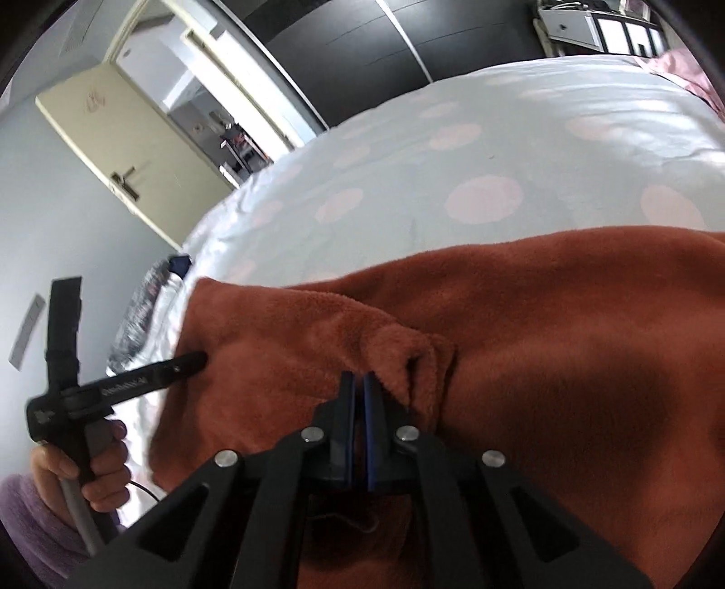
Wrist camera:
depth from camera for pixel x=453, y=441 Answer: That's 4.1 in.
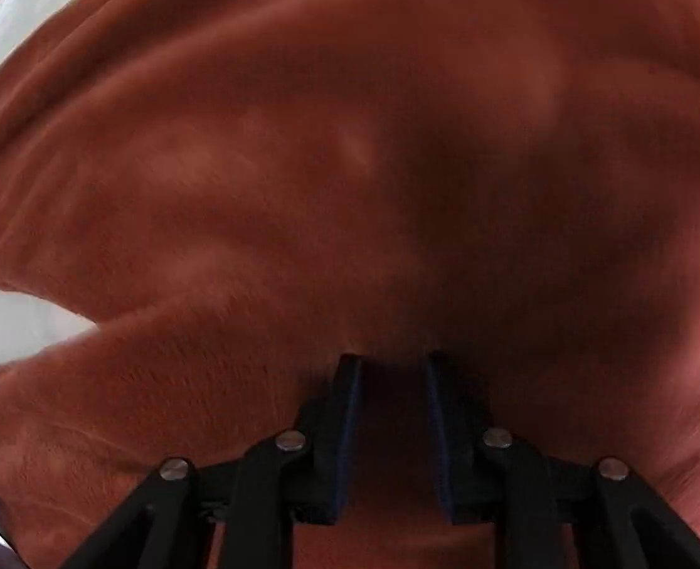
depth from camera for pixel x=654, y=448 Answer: That's 3.7 in.
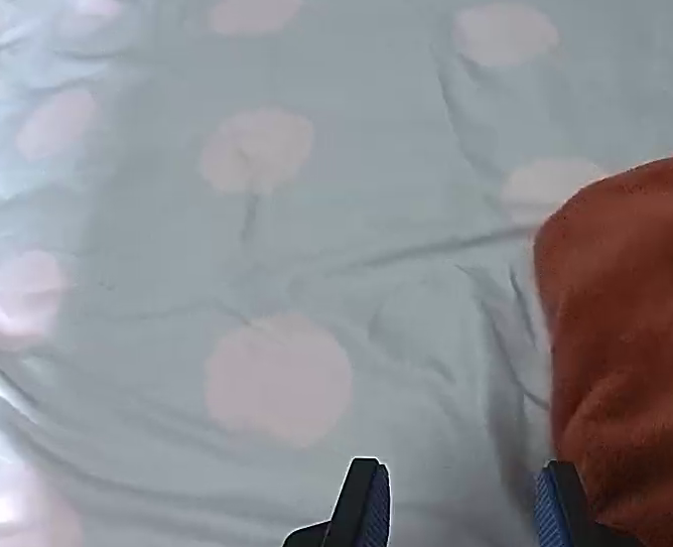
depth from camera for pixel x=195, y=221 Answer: That's 15.0 in.
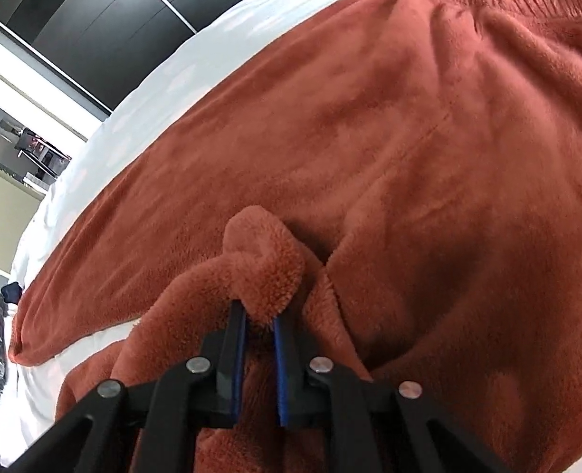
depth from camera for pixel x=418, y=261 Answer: That's 5.2 in.
